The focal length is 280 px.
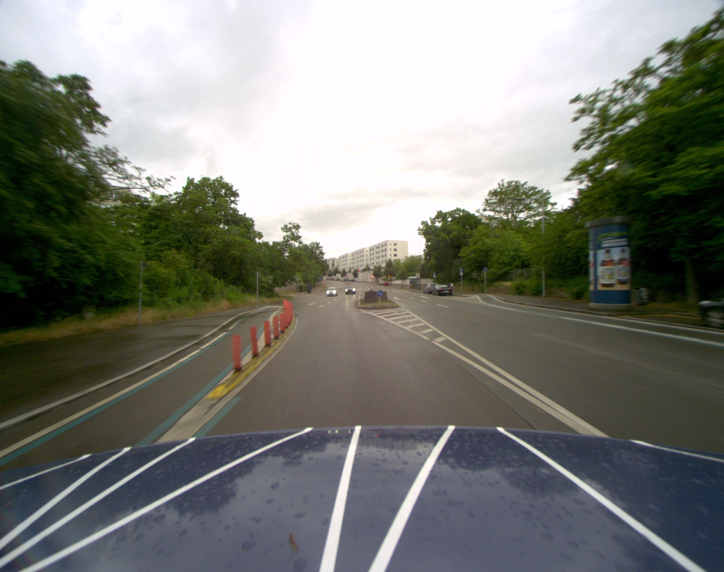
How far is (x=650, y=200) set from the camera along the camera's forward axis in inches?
520

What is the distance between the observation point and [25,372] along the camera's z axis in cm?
552

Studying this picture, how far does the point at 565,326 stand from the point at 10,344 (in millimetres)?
17288

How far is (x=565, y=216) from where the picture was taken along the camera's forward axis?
66.9 feet

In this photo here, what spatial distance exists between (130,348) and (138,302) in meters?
7.65

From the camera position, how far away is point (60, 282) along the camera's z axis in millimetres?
8475

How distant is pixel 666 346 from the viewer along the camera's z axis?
6.76m

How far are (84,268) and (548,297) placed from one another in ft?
91.0

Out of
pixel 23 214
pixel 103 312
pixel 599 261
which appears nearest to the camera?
pixel 23 214

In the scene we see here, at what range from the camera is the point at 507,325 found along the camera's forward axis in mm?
10508

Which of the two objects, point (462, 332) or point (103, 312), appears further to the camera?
point (103, 312)

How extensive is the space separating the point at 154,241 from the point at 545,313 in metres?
34.3

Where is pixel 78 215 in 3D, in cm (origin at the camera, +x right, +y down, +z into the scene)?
(-689, -170, 664)

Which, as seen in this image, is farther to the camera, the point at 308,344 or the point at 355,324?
the point at 355,324

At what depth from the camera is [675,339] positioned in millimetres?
7548

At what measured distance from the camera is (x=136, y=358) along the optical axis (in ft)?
21.8

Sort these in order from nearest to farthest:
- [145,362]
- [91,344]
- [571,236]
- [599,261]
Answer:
1. [145,362]
2. [91,344]
3. [599,261]
4. [571,236]

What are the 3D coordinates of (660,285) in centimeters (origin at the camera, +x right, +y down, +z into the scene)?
(1461, -3, 1371)

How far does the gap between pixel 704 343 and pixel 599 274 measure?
250 inches

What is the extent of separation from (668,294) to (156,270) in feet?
88.8

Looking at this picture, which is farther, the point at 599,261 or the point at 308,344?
the point at 599,261

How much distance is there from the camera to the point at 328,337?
9176mm

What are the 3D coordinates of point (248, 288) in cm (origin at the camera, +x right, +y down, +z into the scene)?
(-1251, 27, 3023)
